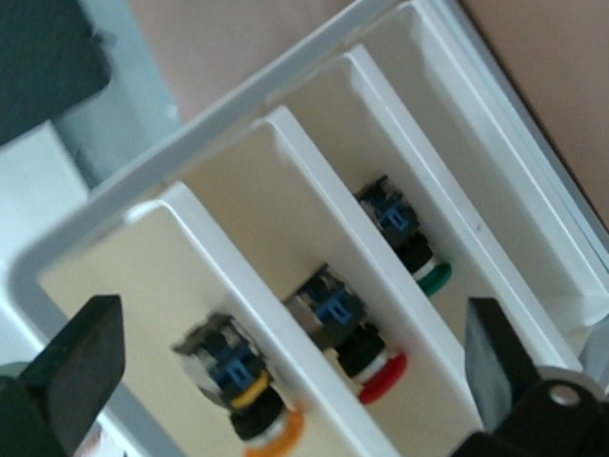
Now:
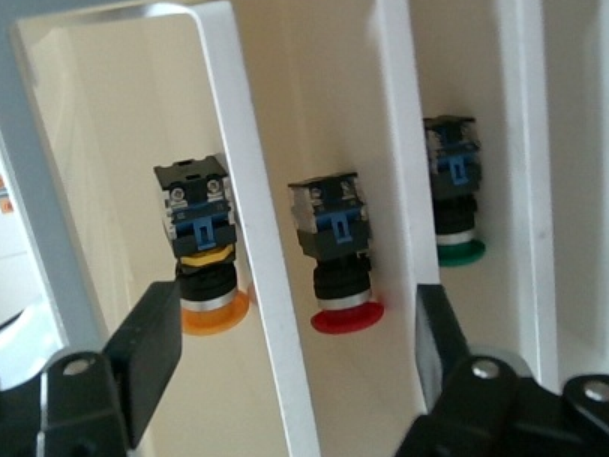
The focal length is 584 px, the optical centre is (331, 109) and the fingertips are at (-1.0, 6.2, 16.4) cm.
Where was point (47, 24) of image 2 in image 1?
[59, 268]
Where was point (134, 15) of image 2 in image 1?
[120, 228]
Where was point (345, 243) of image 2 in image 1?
[348, 320]
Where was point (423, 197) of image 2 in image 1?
[386, 251]
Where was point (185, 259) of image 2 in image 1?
[236, 403]
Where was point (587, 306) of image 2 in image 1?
[545, 265]
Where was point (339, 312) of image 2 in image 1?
[373, 379]
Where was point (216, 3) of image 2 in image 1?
[173, 187]
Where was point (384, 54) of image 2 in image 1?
[301, 164]
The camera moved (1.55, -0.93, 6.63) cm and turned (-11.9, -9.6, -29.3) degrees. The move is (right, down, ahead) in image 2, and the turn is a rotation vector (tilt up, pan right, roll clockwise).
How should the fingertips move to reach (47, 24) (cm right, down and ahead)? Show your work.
Same point in image 1: (59, 268)
Lens distortion: small
With the camera's turn undone = (59, 268) rotated by (11.9, 9.6, 29.3) degrees = (159, 25)
Disparity in x = 159 - 47 = 112 px
Pixels from centre = 159 - 331 = -172 px
Depth = (focal length × move right - pixels from centre × move ahead) / disparity = (584 × 1.55 - (-172) × 6.63) / 112 = (905.2 - (-1140.36)) / 112 = 2045.56 / 112 = 18.3 cm
Right of the camera ≈ -9.0 cm
Down from the camera ≈ -2.7 cm
Offset = (right, down, depth) - fingertips = (-9.0, -2.7, 18.3) - (-1.0, 6.2, 16.4) = (-8.0, -8.9, 1.9) cm
Would closing now pinch that exact spot? no
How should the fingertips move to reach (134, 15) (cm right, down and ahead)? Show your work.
Same point in image 1: (120, 228)
Lens distortion: small
With the camera's turn undone = (120, 228) rotated by (11.9, 9.6, 29.3) degrees = (223, 19)
Disparity in x = 223 - 134 = 89 px
Pixels from centre = 223 - 331 = -108 px
Depth = (focal length × move right - pixels from centre × move ahead) / disparity = (584 × 1.55 - (-108) × 6.63) / 89 = (905.2 - (-716.04)) / 89 = 1621.24 / 89 = 18.2 cm
Right of the camera = (x - centre x) × depth / focal length = (134 - 331) × 18.2 / 584 = -6.1 cm
Down from the camera = (y - centre y) × depth / focal length = (15 - 109) × 18.2 / 584 = -2.9 cm
Offset = (right, down, depth) - fingertips = (-6.1, -2.9, 18.2) - (-1.0, 6.2, 16.4) = (-5.1, -9.1, 1.8) cm
Would closing now pinch that exact spot? no
